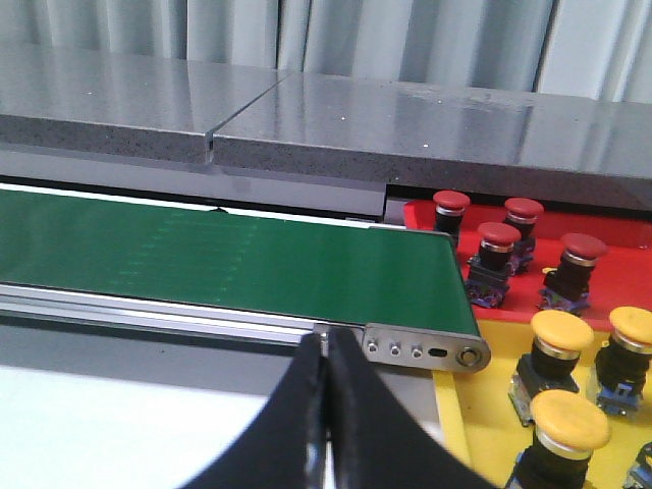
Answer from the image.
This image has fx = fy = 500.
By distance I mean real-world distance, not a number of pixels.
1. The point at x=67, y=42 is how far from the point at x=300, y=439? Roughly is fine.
146 centimetres
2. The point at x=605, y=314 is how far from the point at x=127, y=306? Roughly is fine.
42 centimetres
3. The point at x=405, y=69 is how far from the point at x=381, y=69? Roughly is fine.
6 centimetres
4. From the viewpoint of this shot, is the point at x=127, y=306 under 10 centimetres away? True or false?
false
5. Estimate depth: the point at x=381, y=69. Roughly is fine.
124 centimetres
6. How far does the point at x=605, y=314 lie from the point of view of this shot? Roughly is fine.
48 centimetres
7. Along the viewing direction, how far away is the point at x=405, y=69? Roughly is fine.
125 centimetres
